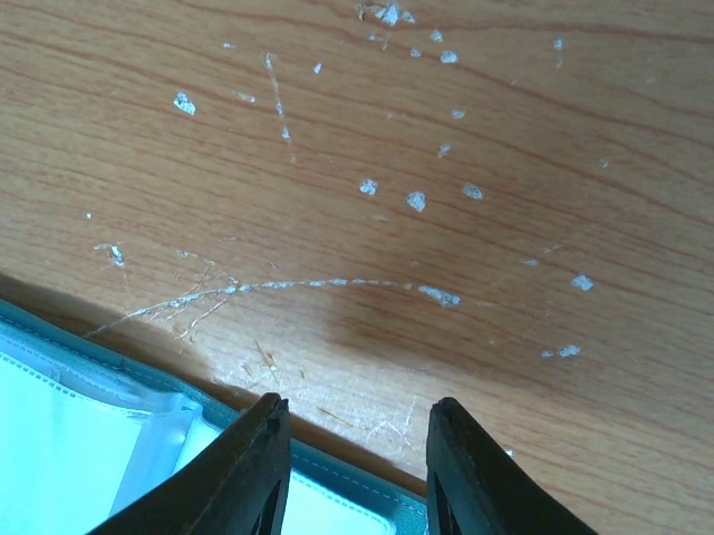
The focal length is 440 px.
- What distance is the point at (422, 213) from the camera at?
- Roughly 108 millimeters.
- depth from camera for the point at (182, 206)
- It's 117 millimeters away.
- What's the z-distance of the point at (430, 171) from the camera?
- 106 millimeters, roughly.
